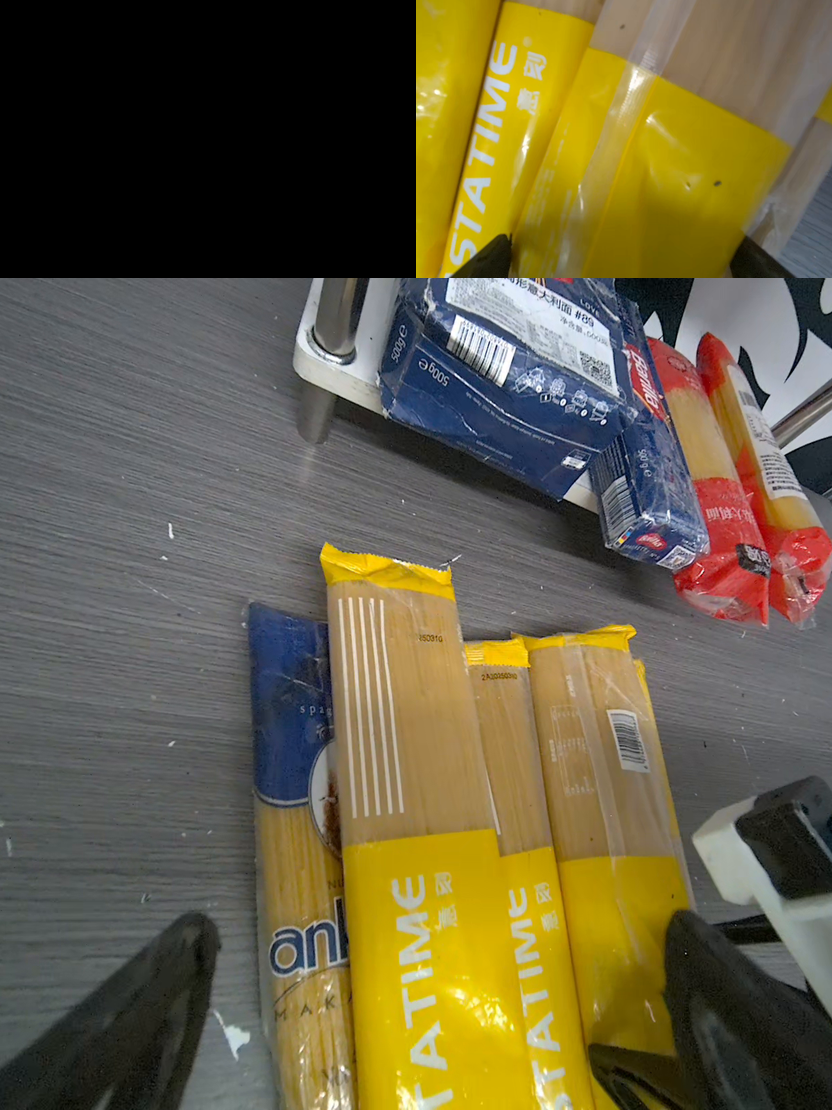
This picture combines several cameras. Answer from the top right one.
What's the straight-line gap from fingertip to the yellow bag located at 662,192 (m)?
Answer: 0.039 meters
